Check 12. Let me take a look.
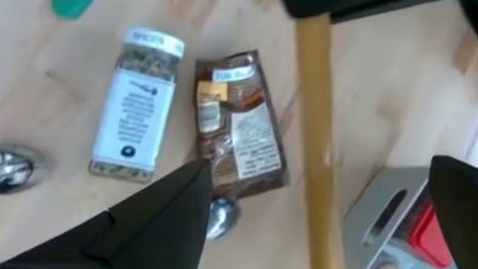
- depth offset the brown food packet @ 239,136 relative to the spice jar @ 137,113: 2.1 inches
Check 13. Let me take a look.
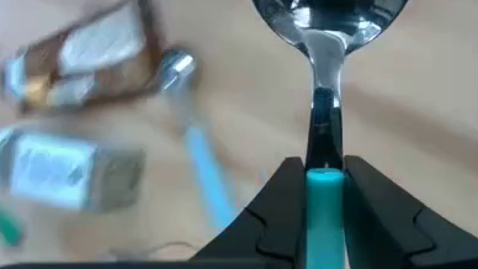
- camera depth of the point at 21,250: 14.0 inches
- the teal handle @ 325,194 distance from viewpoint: 3.7 inches
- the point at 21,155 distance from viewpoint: 11.8 inches
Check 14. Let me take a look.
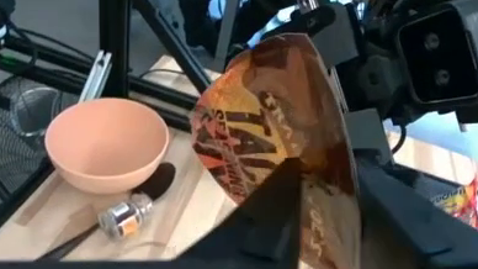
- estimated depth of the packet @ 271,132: 4.5 inches
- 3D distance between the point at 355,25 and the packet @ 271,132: 4.4 inches
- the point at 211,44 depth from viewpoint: 85.3 inches
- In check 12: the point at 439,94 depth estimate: 16.0 inches
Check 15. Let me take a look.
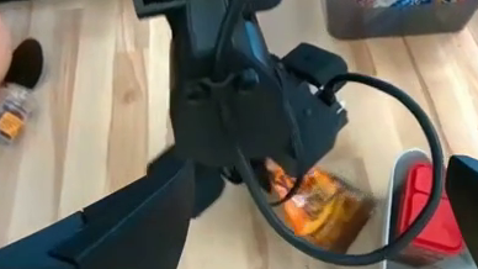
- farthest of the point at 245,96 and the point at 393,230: the point at 393,230
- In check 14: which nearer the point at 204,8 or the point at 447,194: the point at 447,194
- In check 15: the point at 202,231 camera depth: 15.5 inches
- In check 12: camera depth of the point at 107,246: 2.6 inches
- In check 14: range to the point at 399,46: 7.9 inches
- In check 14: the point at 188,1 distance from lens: 79.7 inches
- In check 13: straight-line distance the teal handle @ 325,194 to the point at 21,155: 10.6 inches
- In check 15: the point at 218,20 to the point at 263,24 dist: 12.4 inches
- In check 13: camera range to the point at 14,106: 14.5 inches
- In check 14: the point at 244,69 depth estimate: 4.6 inches
